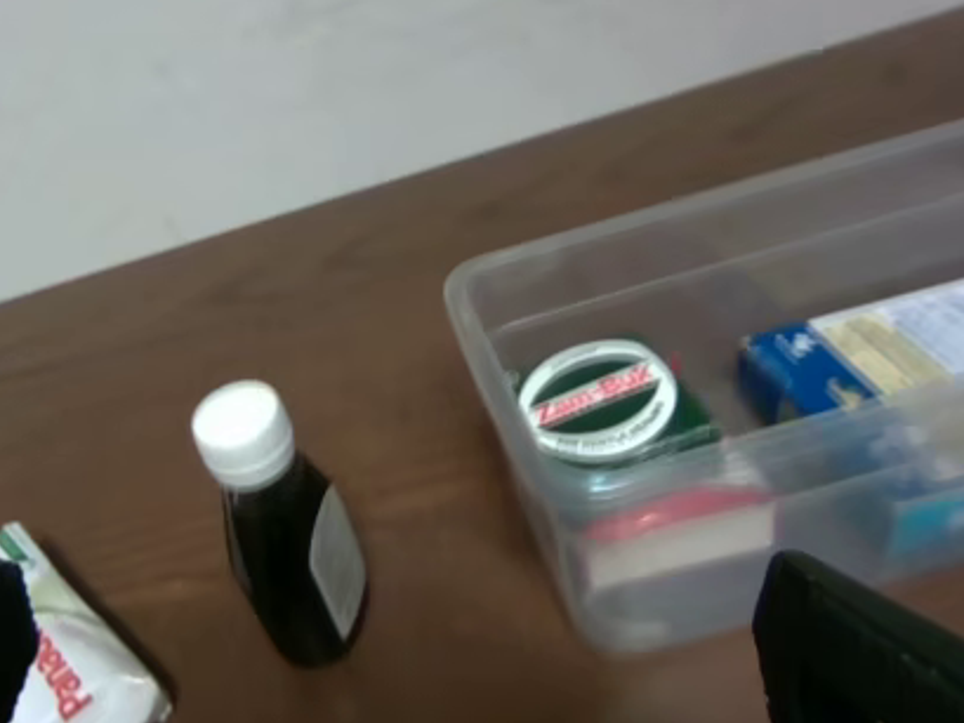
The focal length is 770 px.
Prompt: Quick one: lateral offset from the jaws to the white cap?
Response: left 42 millimeters

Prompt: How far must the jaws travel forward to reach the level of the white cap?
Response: 132 millimeters

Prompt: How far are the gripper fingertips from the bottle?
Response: 170 millimeters

